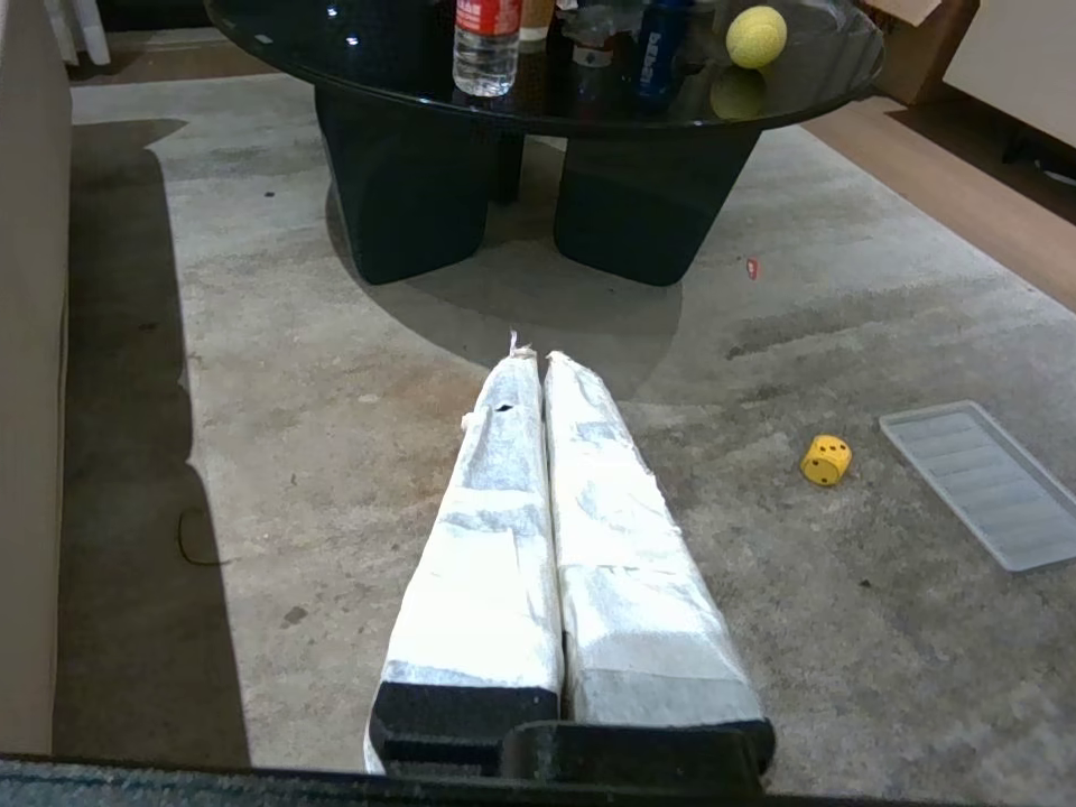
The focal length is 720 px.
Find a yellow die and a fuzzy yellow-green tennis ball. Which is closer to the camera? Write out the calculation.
Yellow die: at (825, 461), depth ~ 93.9 cm
Fuzzy yellow-green tennis ball: at (756, 40), depth ~ 80.9 cm
Comparison: 80.9 < 93.9
Closer to the camera: fuzzy yellow-green tennis ball
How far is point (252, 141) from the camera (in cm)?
152.9
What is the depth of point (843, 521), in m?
0.928
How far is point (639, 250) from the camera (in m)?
1.222
